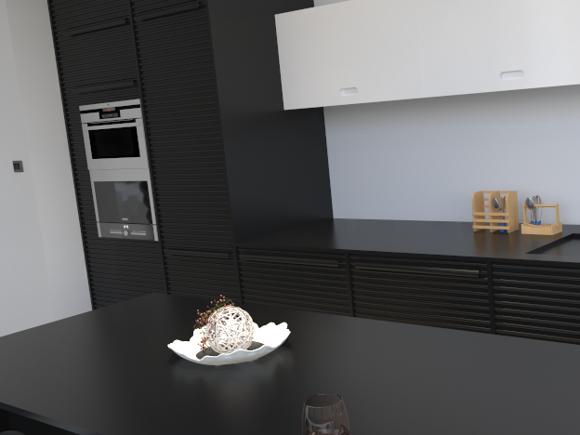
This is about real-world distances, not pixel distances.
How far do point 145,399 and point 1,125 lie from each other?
363 centimetres

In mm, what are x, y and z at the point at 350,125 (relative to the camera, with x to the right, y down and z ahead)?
(352, -525, 4751)

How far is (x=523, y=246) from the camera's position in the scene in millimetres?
3487

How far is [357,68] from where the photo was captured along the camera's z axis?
13.9 ft

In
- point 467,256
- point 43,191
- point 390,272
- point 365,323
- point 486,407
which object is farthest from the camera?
point 43,191

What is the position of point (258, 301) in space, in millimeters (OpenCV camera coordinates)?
(-162, 442, 4326)

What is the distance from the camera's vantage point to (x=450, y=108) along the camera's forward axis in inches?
169

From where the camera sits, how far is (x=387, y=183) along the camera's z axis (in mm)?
4644

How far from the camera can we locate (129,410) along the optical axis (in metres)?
1.98

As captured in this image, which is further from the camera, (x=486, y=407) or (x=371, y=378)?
(x=371, y=378)

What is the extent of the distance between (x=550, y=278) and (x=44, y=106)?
3.32 meters

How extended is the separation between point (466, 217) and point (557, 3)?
1.26 metres

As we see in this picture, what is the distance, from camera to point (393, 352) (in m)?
2.21

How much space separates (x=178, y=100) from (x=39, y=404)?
2634 mm

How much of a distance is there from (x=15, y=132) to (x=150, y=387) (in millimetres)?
3397

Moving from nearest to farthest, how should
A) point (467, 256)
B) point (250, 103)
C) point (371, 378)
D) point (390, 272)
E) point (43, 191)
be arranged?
point (371, 378)
point (467, 256)
point (390, 272)
point (250, 103)
point (43, 191)

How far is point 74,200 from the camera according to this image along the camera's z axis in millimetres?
5298

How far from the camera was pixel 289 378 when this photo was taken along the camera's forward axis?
82.2 inches

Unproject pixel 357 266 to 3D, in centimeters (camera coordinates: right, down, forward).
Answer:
(31, 23, 381)

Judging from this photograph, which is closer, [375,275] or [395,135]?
[375,275]

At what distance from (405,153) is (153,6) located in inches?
61.8

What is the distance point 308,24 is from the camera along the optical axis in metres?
4.40

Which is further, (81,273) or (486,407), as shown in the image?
(81,273)
